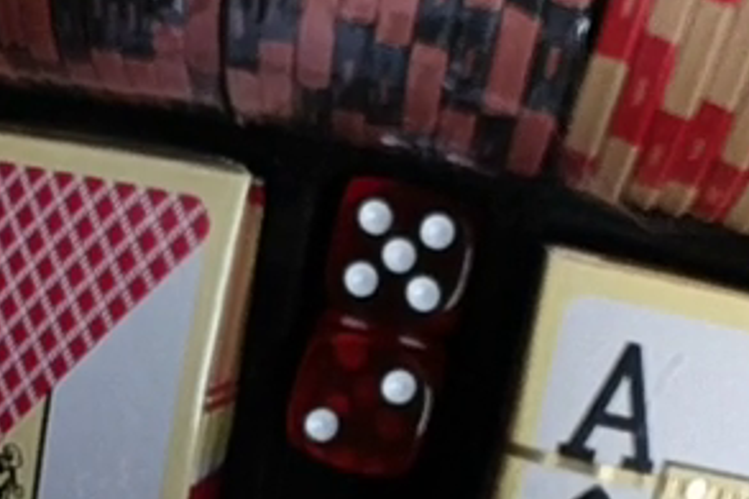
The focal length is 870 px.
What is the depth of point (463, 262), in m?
0.092
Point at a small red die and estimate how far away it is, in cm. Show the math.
Location: (402, 249)
Endpoints: (383, 324), (417, 188)
Size in the image = sqrt((417 - 383)**2 + (324 - 188)**2) = 140 px
Physical size ~ 1.6 cm
Depth = focal length * physical size / size in the image = 870 * 1.6 / 140 = 9.9 cm
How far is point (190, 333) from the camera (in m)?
0.093
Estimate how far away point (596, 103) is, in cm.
6.9
